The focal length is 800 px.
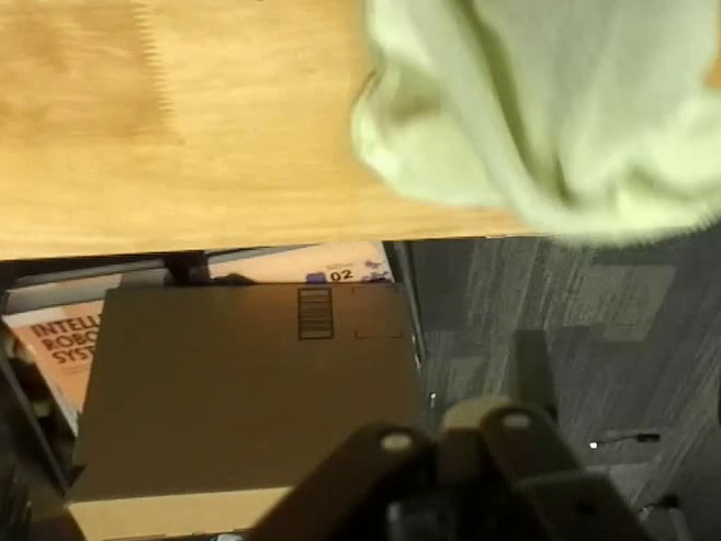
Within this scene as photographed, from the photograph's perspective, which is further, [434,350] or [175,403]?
[434,350]

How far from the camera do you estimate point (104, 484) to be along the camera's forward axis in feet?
2.612

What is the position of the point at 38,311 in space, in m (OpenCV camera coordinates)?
(-0.368, 0.047, 1.014)

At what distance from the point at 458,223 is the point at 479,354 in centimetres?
136.1

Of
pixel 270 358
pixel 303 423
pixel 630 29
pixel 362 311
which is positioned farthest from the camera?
pixel 362 311

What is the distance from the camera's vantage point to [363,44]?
37.2 cm

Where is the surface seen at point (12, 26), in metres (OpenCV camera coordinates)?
(-0.140, -0.100, 0.360)

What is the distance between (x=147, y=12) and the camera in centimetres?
35.6

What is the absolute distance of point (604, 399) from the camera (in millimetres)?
1967

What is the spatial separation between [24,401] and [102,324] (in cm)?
102.6

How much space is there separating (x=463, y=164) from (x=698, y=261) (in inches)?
54.15

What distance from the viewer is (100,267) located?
1.032 meters

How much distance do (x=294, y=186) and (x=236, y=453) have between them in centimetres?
47.5

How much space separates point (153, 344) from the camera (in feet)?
3.114

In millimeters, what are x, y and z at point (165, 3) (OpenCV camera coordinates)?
(-79, -111, 353)

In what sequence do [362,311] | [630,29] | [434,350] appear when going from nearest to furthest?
1. [630,29]
2. [362,311]
3. [434,350]

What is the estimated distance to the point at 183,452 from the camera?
83.3 cm

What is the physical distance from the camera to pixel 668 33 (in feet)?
1.042

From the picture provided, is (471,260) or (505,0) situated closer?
(505,0)

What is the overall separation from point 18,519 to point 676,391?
4.948 ft

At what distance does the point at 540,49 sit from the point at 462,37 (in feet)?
0.109

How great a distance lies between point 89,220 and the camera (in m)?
0.442

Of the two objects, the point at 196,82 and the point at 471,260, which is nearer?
the point at 196,82
